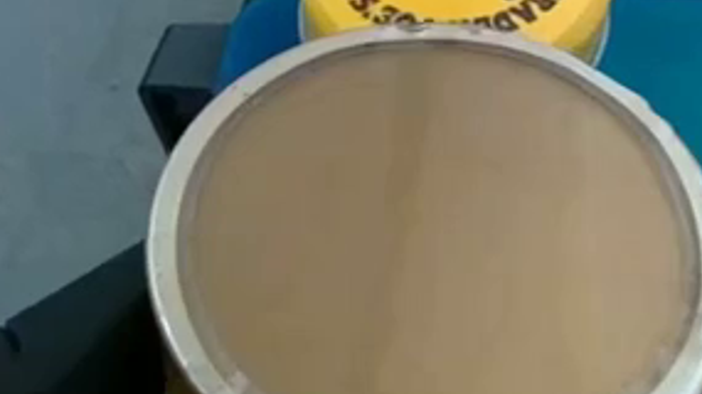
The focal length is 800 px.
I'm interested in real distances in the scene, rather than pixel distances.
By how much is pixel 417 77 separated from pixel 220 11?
4.315ft

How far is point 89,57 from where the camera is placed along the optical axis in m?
1.325

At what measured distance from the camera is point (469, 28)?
98 mm

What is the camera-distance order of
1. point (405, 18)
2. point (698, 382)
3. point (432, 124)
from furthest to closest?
point (405, 18) → point (432, 124) → point (698, 382)

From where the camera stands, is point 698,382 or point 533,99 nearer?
point 698,382

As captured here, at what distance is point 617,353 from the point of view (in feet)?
0.244

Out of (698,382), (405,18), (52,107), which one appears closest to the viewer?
(698,382)

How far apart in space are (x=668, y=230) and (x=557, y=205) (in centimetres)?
1.1

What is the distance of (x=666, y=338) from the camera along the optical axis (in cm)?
7.5

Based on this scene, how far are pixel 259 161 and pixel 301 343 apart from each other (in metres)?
0.022

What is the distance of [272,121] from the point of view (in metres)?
0.092

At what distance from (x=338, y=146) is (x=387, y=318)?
0.022 meters

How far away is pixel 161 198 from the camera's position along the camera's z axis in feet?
0.278

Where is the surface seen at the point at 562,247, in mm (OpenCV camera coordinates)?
(22, 5, 82)

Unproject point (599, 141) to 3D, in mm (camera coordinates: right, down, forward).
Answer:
(28, -6, 89)

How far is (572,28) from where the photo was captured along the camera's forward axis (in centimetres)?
11.6

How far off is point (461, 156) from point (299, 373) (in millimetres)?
31

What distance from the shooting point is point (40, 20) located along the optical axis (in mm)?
1366

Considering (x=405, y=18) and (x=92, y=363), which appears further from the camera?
(x=405, y=18)

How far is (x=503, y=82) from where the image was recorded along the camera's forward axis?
9.5cm

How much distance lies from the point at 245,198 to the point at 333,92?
0.058 ft

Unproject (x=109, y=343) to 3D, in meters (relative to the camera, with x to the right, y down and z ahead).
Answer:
(-0.022, 0.013, 0.076)

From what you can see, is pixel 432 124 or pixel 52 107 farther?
pixel 52 107
